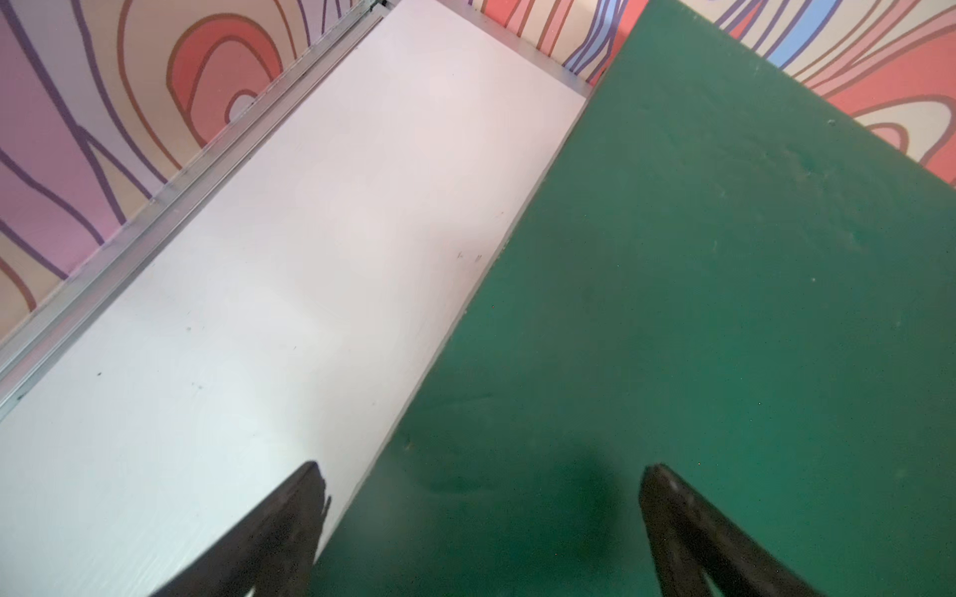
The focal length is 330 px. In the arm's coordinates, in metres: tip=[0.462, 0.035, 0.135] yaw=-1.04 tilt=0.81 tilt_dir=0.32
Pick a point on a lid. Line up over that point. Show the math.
Lid: at (698, 309)
Spot straight below the gripper: (436, 444)
Gap right in the image ≈ 0.079 m
Gap up in the image ≈ 0.051 m
Image right, in the arm's axes = (cos(yaw), sin(yaw)) = (cos(-1.04), sin(-1.04)) = (0.506, -0.862)
Image up, in the arm's axes = (-sin(yaw), cos(yaw)) = (0.862, 0.506)
Move = gap right × image right + gap up × image up = 0.079 × (0.506, -0.862) + 0.051 × (0.862, 0.506) = (0.084, -0.042) m
Target = tip + move = (0.462, 0.035) + (0.084, -0.042) = (0.546, -0.007) m
Length of the move = √(0.084² + (-0.042)²) = 0.094 m
Lined up before moving (within 0.02 m)? 0.094 ≥ 0.02, so no
